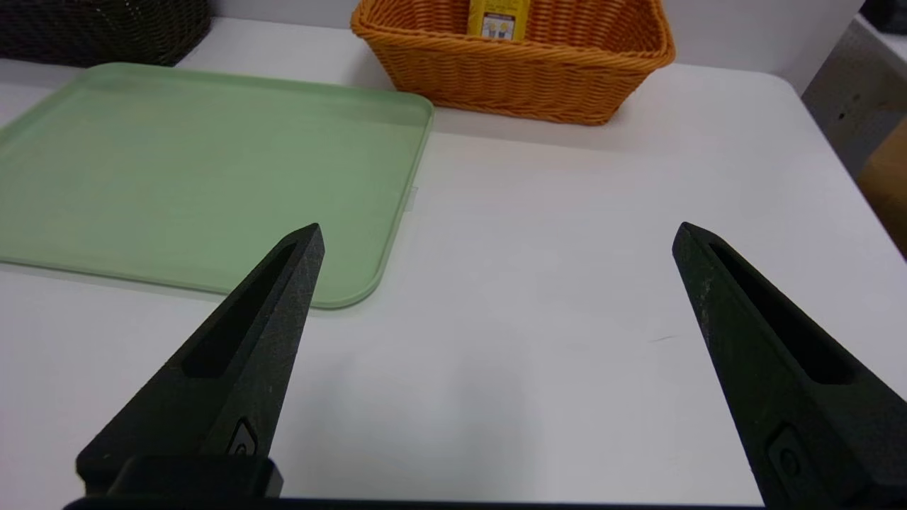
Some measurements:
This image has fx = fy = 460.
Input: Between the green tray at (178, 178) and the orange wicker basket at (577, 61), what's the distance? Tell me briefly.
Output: Just about 13.9 inches.
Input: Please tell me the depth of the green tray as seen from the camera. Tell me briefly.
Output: About 15.3 inches from the camera.
